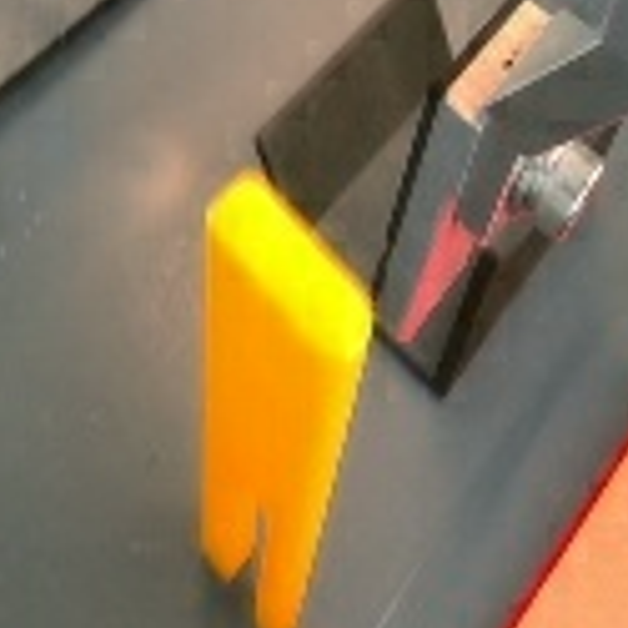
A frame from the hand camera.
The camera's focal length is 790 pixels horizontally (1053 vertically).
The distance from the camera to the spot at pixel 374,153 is 37.2 centimetres.
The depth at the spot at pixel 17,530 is 28.4 centimetres.
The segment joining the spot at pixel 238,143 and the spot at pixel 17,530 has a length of 17.0 centimetres.
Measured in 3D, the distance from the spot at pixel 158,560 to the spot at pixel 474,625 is 11.4 centimetres.
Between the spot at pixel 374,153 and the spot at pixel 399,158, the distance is 1.2 centimetres.
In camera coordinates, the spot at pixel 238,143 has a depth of 37.6 centimetres.
